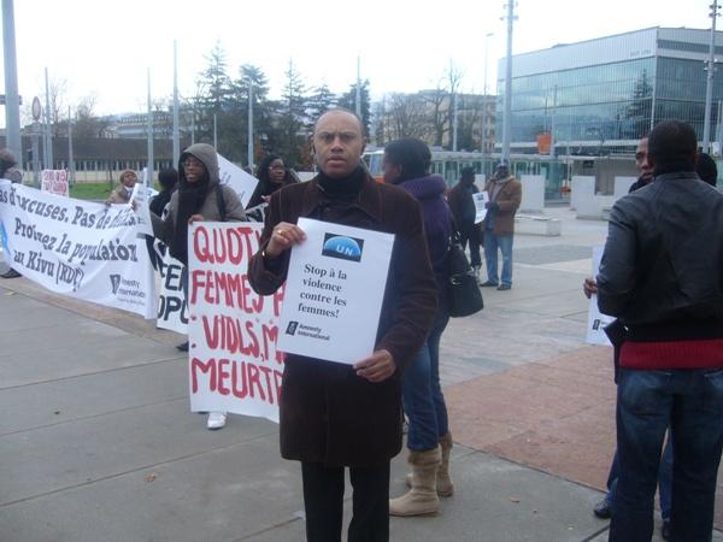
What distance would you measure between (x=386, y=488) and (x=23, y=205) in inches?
323

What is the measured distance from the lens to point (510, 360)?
6.80 metres

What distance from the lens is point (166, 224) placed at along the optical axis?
19.2 ft

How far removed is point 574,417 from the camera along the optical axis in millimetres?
5273

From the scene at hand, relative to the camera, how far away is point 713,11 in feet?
134

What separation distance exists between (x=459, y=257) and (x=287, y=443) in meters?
1.56

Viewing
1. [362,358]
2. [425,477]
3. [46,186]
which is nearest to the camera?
[362,358]

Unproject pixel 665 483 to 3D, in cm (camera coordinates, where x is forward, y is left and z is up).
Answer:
(359, -139, -97)

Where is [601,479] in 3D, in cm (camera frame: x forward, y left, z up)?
(425, -130, -113)

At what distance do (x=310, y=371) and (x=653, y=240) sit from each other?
49.8 inches

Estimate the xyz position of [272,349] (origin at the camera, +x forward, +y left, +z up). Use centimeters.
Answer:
(476, 54, -48)

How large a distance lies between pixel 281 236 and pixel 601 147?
267 ft

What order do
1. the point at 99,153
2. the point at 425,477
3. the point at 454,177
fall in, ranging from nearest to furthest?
the point at 425,477, the point at 454,177, the point at 99,153

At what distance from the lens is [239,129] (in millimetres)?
72375

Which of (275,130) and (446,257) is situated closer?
(446,257)

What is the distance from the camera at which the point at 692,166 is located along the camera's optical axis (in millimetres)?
2840

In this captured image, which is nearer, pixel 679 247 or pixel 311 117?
pixel 679 247

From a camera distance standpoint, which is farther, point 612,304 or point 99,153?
point 99,153

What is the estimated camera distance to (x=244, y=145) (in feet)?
238

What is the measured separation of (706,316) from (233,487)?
100 inches

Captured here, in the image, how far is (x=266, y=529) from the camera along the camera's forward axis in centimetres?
368

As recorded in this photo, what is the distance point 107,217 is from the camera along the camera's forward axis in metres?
8.51

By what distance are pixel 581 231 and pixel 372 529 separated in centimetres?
2018
